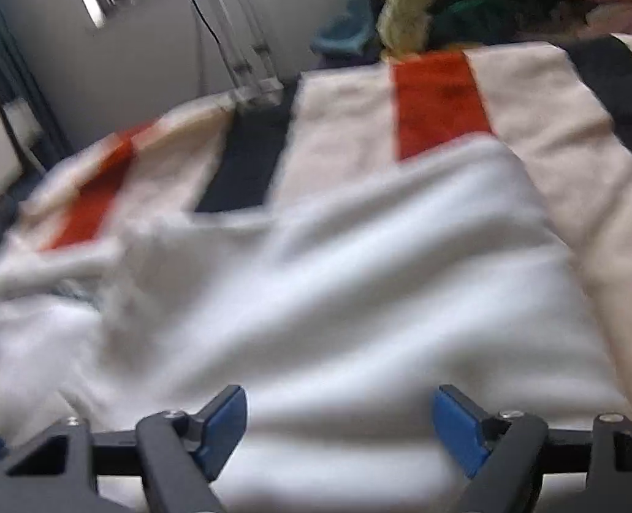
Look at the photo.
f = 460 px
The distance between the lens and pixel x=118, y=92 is 65.4 inches.
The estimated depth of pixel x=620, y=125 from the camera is 13.5 inches.
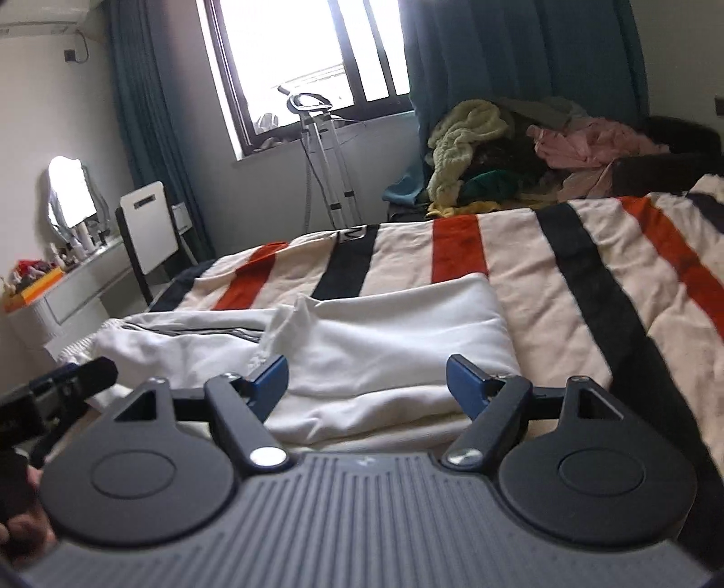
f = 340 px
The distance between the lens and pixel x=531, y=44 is 48.6 inches.
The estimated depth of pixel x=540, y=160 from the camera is 45.4 inches.
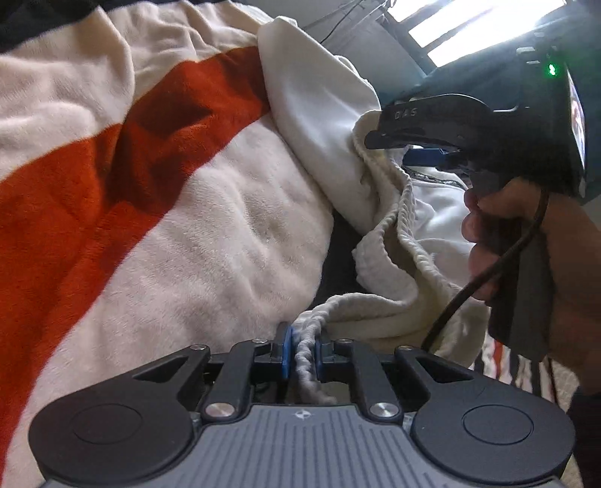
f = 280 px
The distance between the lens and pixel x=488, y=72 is 40.4 inches.
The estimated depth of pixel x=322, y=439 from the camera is 2.1 inches.
